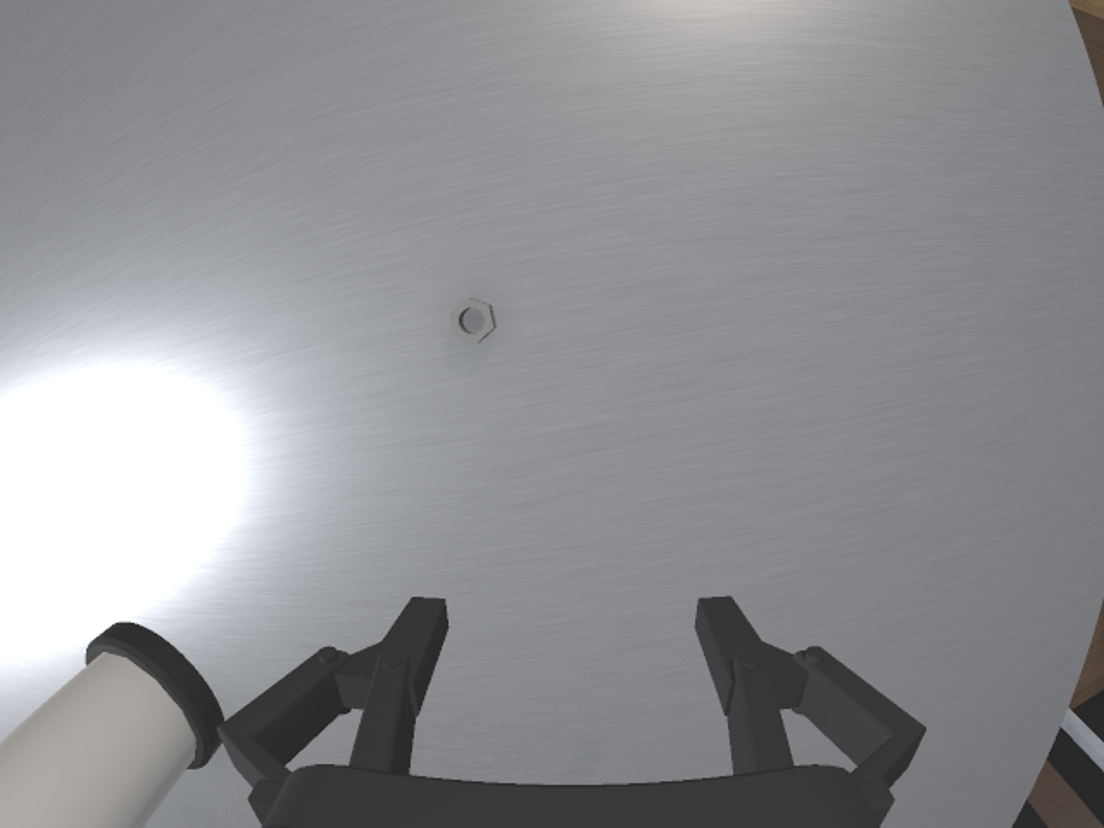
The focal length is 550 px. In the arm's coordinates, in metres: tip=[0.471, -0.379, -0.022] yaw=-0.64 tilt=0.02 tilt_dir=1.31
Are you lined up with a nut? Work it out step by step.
Nut: at (459, 323)
Going straight down, the gripper lands at: (573, 533)
Gap right in the picture ≈ -0.036 m
Gap up in the picture ≈ 0.074 m
Picture right, in the arm's axes = (cos(yaw), sin(yaw)) = (cos(-0.64), sin(-0.64)) = (0.802, -0.597)
Picture up, in the arm's axes = (-sin(yaw), cos(yaw)) = (0.597, 0.802)
Move = gap right × picture right + gap up × picture up = -0.036 × (0.802, -0.597) + 0.074 × (0.597, 0.802) = (0.015, 0.081) m
New position = tip + move = (0.471, -0.379) + (0.015, 0.081) = (0.486, -0.298) m
Length of the move = √(0.015² + 0.081²) = 0.082 m
Lined up (within 0.02 m)? 0.082 ≥ 0.02, so no
